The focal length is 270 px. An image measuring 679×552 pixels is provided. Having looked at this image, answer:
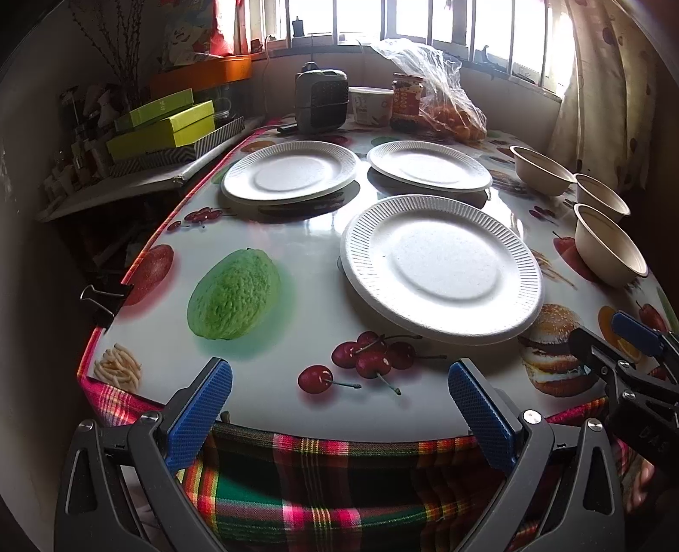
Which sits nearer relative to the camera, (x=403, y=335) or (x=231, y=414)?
(x=231, y=414)

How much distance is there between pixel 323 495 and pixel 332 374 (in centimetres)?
7.3

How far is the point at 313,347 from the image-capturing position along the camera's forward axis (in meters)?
0.16

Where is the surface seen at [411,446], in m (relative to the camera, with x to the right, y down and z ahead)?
(0.038, 0.088, 0.115)

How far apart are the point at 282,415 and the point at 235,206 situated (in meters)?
0.23

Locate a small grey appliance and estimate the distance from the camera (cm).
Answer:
(320,100), 42.0 cm

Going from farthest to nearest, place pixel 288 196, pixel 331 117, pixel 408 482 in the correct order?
pixel 331 117, pixel 288 196, pixel 408 482

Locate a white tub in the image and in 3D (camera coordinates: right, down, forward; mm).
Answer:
(370, 105), at (68, -380, 499)

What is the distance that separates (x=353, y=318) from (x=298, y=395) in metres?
0.06

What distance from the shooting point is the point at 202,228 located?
0.825 feet

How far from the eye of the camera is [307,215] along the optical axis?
0.26 metres

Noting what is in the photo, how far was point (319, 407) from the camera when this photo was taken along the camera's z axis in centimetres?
13.0

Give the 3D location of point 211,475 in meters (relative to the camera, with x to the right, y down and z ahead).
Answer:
(-0.073, 0.111, 0.105)

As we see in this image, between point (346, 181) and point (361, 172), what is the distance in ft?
0.21

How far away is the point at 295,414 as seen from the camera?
0.419ft

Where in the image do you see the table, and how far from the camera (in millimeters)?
(297, 324), 169 millimeters

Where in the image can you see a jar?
(407, 100)

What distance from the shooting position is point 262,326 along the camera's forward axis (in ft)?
0.55

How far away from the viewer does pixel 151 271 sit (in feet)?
0.69

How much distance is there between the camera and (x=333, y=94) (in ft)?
1.40

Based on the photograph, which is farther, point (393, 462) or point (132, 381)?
point (132, 381)
